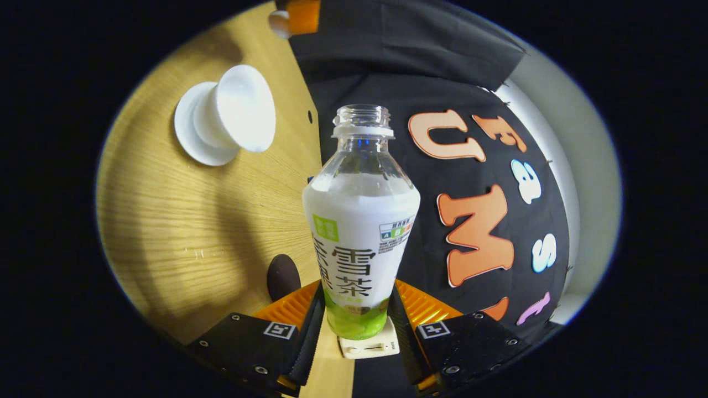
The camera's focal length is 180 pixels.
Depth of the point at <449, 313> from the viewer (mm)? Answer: 72 millimeters.
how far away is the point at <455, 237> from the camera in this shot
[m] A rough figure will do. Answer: 0.49 meters.
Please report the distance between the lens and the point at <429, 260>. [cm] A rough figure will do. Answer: 49 centimeters.
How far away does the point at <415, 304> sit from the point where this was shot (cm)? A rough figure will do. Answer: 9 centimeters.
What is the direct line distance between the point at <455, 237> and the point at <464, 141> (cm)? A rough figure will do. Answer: 43 centimeters.
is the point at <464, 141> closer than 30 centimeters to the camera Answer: Nope.
